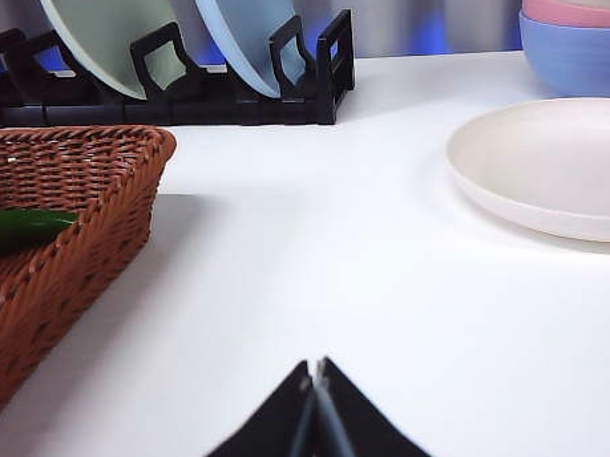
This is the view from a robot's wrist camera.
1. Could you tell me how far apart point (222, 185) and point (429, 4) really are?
412 millimeters
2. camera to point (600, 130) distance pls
464 millimeters
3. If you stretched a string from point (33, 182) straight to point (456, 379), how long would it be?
321 millimeters
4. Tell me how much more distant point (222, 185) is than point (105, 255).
145 millimeters
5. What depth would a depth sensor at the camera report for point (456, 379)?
271 millimeters
